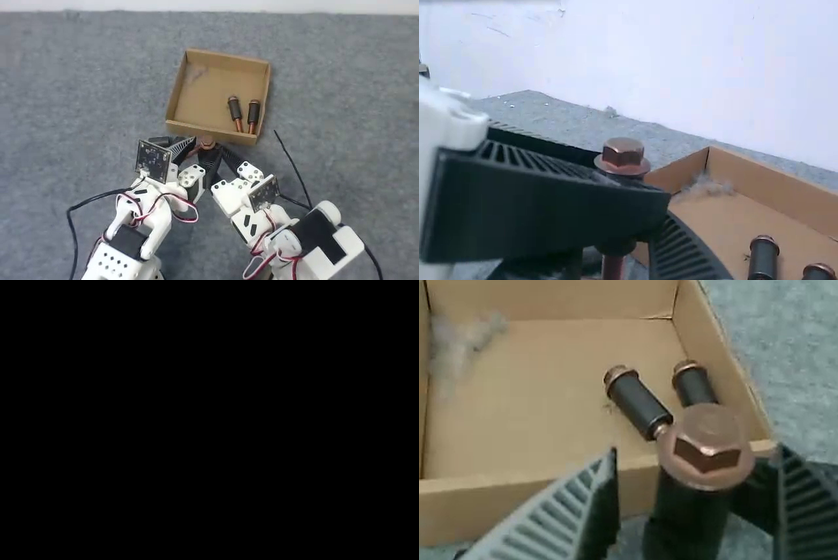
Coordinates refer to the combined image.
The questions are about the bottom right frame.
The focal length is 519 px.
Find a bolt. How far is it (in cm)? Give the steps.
Location: (636, 403)
Edges: (622, 414), (649, 390)
Span in pixels = sqrt((649 - 622)^2 + (414 - 390)^2) = 36 px
Physical span: about 2.0 cm
Distance from the camera = focal length * physical span / span in pixels = 519 * 2.0 / 36 = 28.8 cm
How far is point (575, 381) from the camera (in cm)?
32.1
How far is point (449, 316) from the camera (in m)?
0.324
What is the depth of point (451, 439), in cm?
27.8
